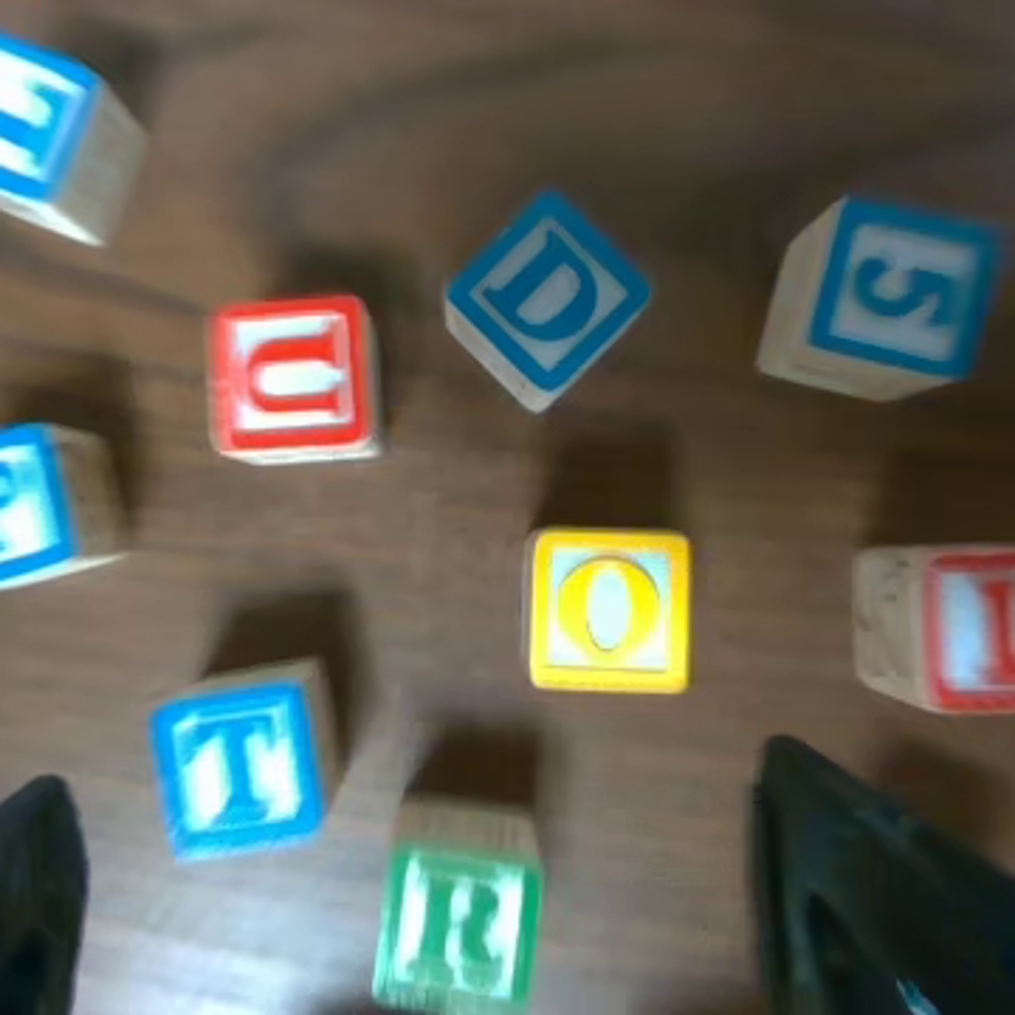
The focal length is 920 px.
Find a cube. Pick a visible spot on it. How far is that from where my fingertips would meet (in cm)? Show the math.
Where the fingertips would meet: pixel (389, 839), depth ≈ 9.5 cm
Cube: pixel (548, 297), depth ≈ 17.8 cm
Ahead = object depth - fingertip depth = 17.8 - 9.5 = 8.3 cm
Right of the fingertips ≈ 3.1 cm
Down from the fingertips ≈ -7.5 cm
Straight-line distance = √(ahead² + right² + down²) = √(8.3² + 3.1² + (-7.5)²) = 11.6 cm
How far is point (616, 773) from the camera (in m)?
0.20
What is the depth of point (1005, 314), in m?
0.20
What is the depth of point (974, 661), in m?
0.17
